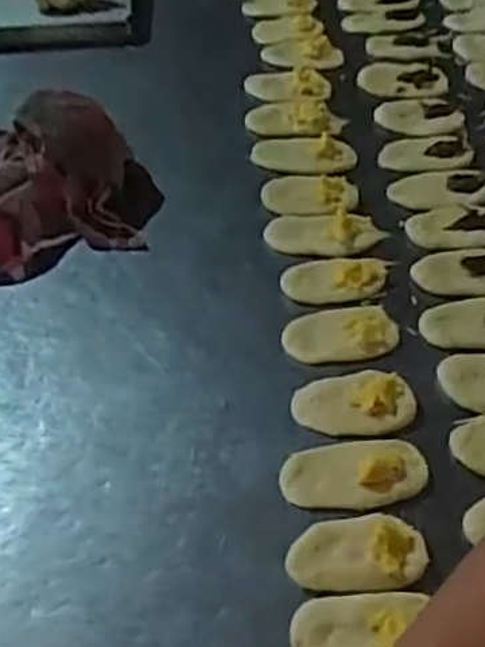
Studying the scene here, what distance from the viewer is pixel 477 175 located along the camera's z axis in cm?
77.5

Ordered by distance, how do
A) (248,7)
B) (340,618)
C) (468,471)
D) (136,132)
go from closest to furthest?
1. (340,618)
2. (468,471)
3. (136,132)
4. (248,7)

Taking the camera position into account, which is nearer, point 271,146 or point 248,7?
point 271,146

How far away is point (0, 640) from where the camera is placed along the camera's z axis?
506mm

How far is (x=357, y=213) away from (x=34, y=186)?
0.297 meters

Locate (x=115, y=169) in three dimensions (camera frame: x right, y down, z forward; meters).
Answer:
(-0.118, -0.143, 0.777)

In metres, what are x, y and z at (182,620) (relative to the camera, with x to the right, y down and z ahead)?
(-0.040, 0.195, 0.501)

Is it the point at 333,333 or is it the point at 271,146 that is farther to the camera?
the point at 271,146

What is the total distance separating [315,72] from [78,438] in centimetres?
52.1

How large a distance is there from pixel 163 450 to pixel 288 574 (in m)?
0.140

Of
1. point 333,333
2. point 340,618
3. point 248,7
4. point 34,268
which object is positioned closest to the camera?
point 340,618

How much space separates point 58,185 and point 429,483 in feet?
1.422

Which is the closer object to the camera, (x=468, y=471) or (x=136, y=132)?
(x=468, y=471)

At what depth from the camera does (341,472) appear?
55.9 centimetres

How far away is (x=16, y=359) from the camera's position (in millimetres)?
672

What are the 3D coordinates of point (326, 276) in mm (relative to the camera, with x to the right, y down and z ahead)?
(74, -39, 691)

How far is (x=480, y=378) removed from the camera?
59.7 cm

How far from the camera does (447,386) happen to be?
593mm

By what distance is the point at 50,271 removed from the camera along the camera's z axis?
0.720 metres

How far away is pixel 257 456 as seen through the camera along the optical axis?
0.580 meters

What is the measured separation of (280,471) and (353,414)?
0.072 m

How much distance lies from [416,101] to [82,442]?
1.740ft

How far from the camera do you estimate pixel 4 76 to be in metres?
0.936
